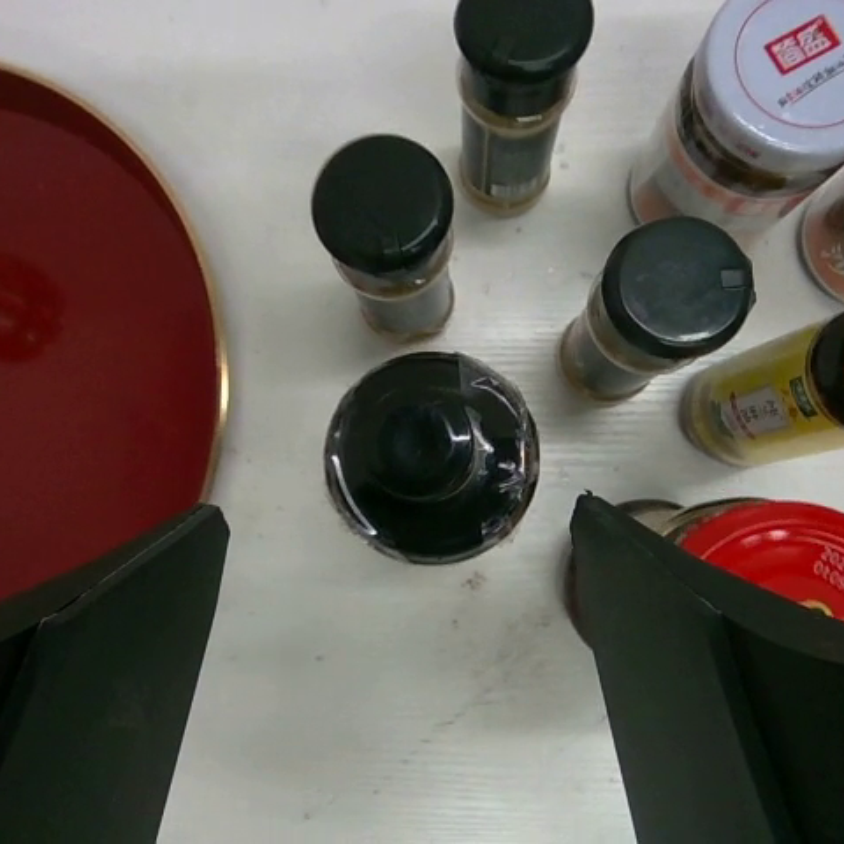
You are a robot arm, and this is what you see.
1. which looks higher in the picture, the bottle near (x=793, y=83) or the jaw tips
The bottle near (x=793, y=83).
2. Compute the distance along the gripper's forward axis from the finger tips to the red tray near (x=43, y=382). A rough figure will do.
Approximately 5 inches.
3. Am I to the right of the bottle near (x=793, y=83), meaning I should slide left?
No.
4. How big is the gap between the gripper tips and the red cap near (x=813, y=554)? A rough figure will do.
Approximately 4 inches.
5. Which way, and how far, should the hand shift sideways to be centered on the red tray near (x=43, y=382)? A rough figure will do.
Left: 6 inches.
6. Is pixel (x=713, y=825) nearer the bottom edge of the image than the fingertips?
Yes.
